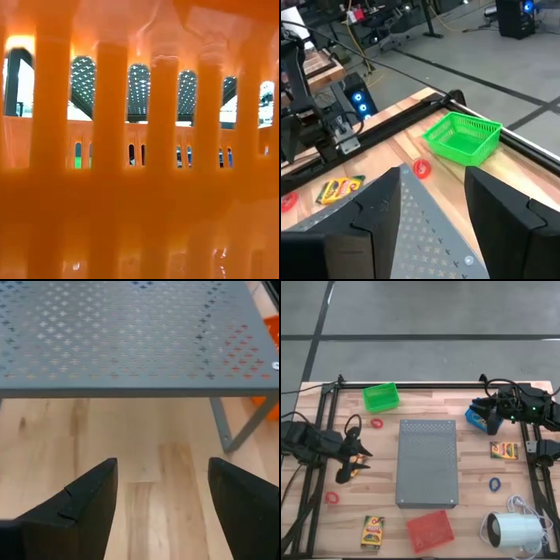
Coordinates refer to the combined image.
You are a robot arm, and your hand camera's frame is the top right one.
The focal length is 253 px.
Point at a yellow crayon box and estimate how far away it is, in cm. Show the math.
Location: (340, 187)
Endpoints: (317, 198), (363, 175)
Span in pixels = √((363 − 317)² + (198 − 175)²) = 51 px
Actual span ≈ 12.7 cm
Depth = focal length × actual span / span in pixels = 253 × 12.7 / 51 = 63.0 cm
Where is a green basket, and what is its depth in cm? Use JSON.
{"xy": [462, 139], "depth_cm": 63.0}
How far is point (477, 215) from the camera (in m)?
0.091
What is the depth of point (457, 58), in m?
3.432
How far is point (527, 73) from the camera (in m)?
2.510
